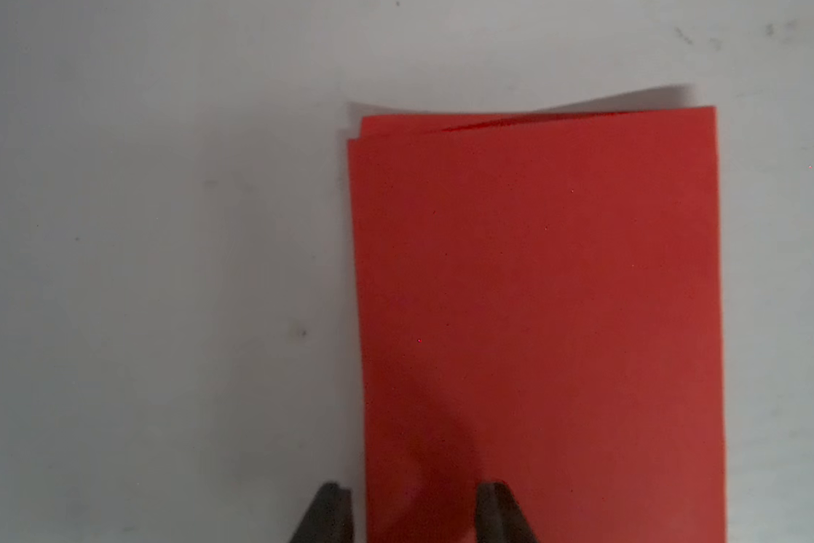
Q: Does the ray from the fingers go within 1.4 centimetres of the folded paper at pixel column 539, row 365?
A: No.
Q: How much approach distance remains between the fingertips and the folded paper at pixel column 539, row 365 in cm?
A: 1.3 centimetres.
